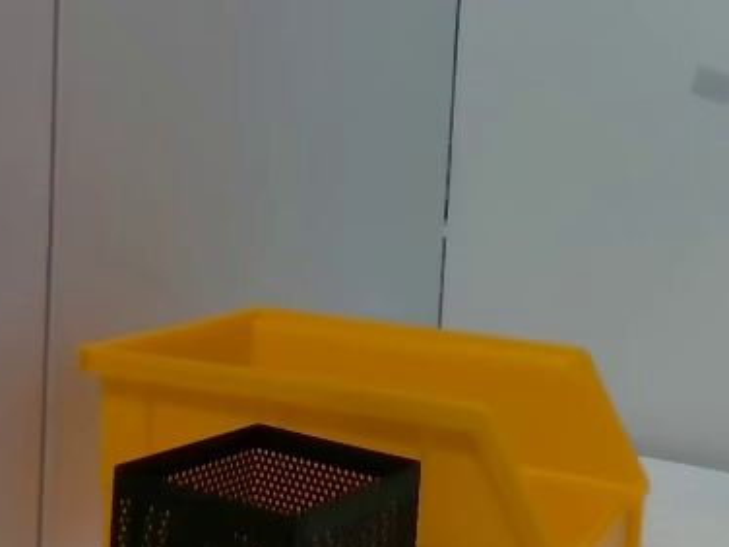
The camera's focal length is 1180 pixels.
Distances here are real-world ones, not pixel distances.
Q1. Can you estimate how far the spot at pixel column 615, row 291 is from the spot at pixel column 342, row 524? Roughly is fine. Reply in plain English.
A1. The Euclidean distance from the spot at pixel column 342, row 524 to the spot at pixel column 615, row 291 measures 53 cm.

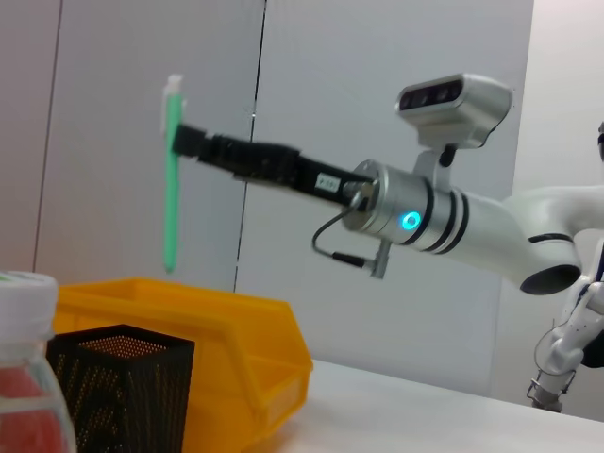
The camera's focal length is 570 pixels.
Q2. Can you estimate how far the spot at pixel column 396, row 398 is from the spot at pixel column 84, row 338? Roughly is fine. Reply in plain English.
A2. The Euclidean distance from the spot at pixel column 84, row 338 to the spot at pixel column 396, row 398 measures 43 cm.

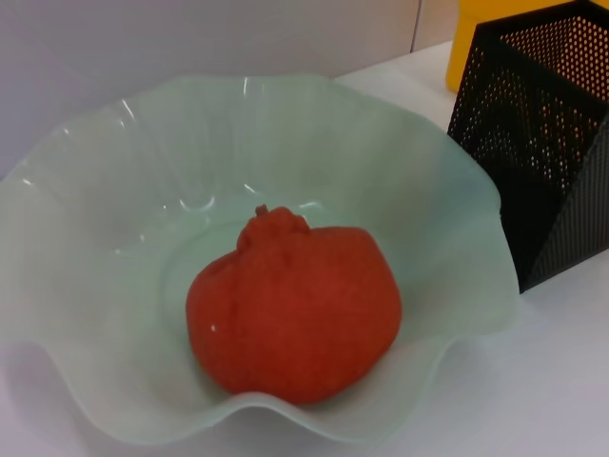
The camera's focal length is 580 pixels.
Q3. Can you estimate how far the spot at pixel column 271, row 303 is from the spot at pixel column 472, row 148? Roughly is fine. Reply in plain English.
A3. The Euclidean distance from the spot at pixel column 472, row 148 to the spot at pixel column 271, row 303 measures 14 cm.

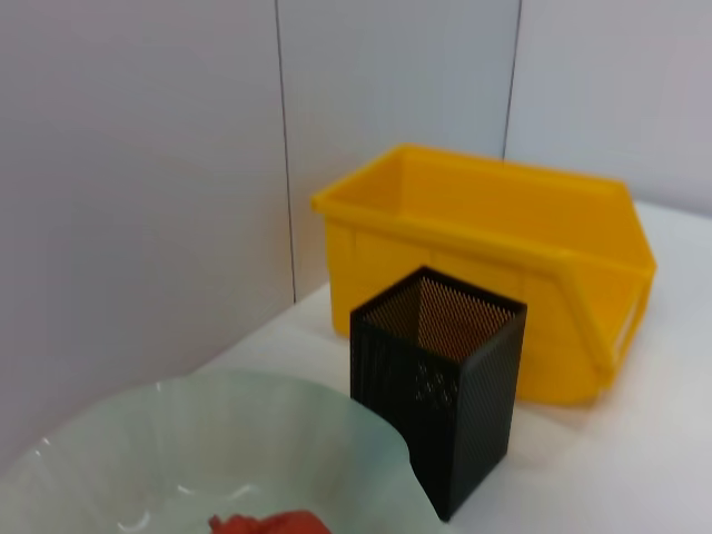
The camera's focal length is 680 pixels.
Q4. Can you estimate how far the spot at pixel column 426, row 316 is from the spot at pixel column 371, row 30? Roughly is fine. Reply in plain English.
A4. The Euclidean distance from the spot at pixel column 371, row 30 to the spot at pixel column 426, row 316 measures 27 cm.

